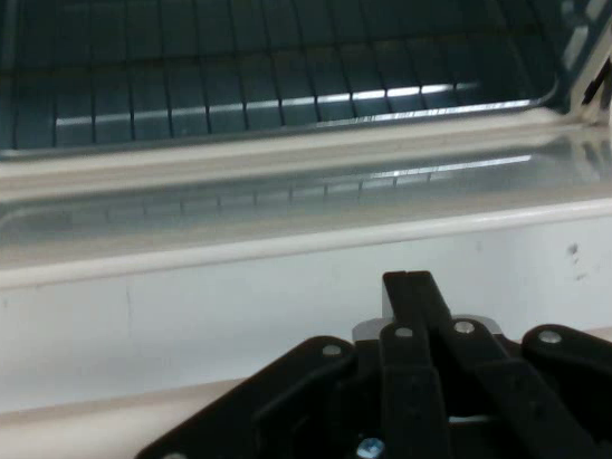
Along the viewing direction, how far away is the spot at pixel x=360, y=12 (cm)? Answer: I'd estimate 52.8 centimeters.
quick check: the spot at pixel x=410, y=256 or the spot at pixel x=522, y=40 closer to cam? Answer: That would be the spot at pixel x=410, y=256.
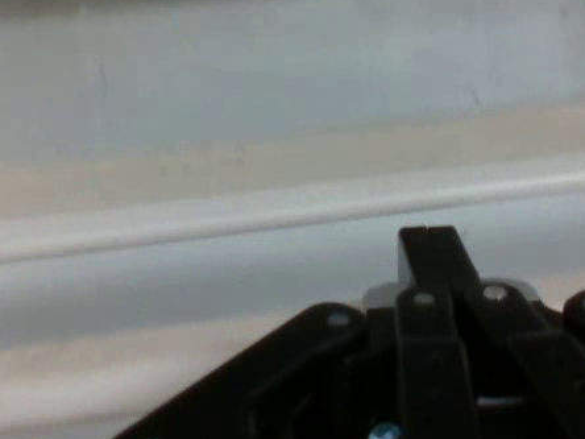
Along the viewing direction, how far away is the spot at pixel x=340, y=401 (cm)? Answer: I'd estimate 13.8 centimeters.
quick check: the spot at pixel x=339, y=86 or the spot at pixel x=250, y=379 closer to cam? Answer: That would be the spot at pixel x=250, y=379.
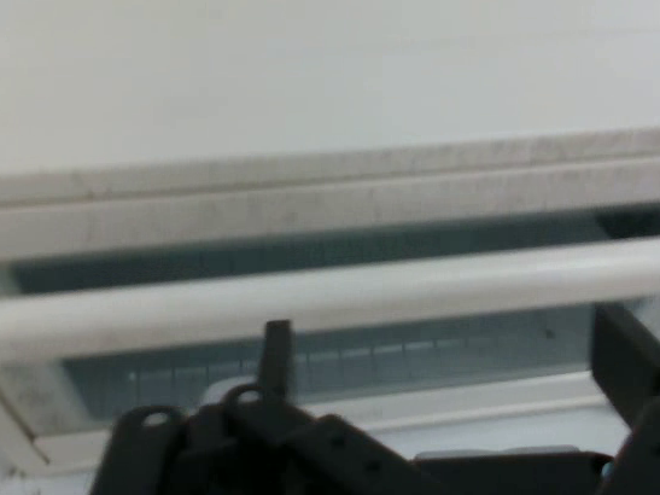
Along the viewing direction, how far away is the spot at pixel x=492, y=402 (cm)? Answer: I'd estimate 50.2 centimeters.
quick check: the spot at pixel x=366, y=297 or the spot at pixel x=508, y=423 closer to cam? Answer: That would be the spot at pixel x=366, y=297.
